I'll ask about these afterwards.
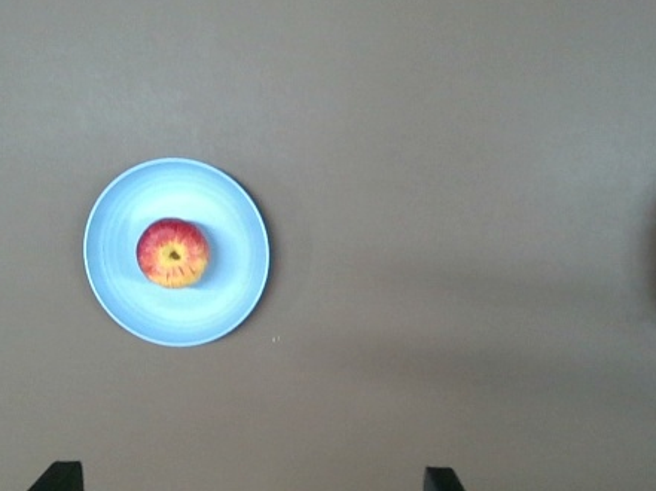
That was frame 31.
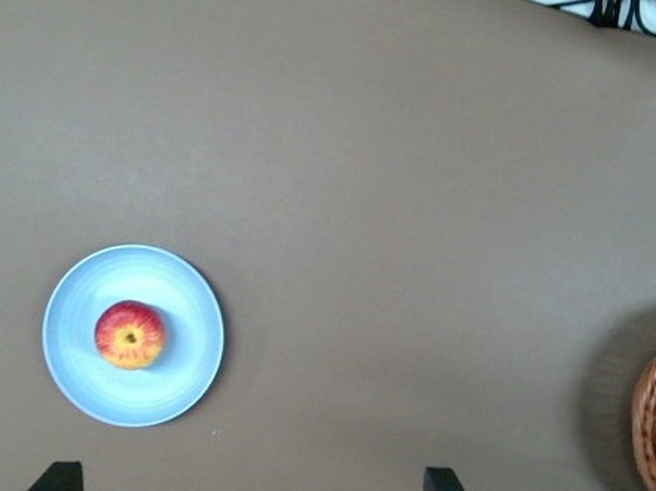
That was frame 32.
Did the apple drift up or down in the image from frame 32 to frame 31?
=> Up.
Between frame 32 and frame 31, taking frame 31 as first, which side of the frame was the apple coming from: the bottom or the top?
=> The top.
